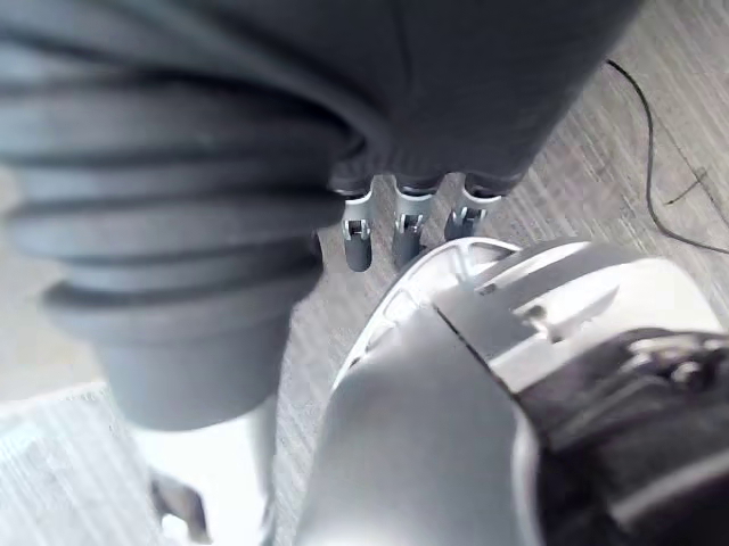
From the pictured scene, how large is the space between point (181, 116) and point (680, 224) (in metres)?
0.754

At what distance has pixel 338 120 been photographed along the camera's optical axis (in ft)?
0.211

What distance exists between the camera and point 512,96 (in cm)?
7.2

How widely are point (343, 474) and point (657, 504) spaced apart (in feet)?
0.260

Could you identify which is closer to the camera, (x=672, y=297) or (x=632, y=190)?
(x=672, y=297)

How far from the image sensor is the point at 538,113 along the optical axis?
0.078 m

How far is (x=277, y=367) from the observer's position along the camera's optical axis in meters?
0.066

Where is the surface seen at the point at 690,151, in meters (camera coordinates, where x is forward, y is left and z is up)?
(0.543, -0.541, 0.218)

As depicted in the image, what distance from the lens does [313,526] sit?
60 millimetres

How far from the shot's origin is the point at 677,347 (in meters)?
0.116

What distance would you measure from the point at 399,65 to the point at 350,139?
0.016 meters

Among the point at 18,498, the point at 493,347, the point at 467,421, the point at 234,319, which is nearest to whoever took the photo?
the point at 234,319

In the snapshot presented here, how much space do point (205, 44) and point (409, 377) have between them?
0.119 metres

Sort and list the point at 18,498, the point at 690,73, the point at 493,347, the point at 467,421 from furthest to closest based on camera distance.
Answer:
the point at 18,498 > the point at 690,73 > the point at 493,347 > the point at 467,421

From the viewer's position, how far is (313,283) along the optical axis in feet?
0.210

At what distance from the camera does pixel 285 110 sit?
2.03 inches

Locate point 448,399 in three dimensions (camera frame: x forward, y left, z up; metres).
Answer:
(0.120, -0.032, -0.039)

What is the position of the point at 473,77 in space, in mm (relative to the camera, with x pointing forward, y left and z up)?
(69, -24, 42)

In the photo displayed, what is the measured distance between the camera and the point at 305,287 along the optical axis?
0.205 ft

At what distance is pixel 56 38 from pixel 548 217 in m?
0.636

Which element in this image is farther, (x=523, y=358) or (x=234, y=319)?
(x=523, y=358)

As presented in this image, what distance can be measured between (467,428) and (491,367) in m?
0.029
